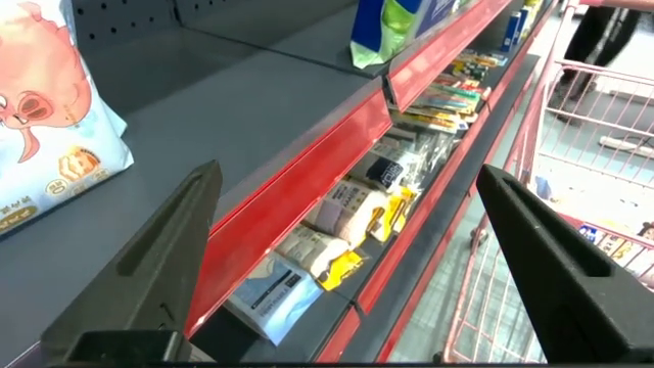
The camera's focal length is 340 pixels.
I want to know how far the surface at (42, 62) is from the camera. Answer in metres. Approximately 0.16 metres.
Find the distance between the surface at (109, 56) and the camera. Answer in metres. The camera is 0.38 metres from the surface at (109, 56).
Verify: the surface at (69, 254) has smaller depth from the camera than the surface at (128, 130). Yes.
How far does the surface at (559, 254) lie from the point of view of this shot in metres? 0.09 metres from the camera.
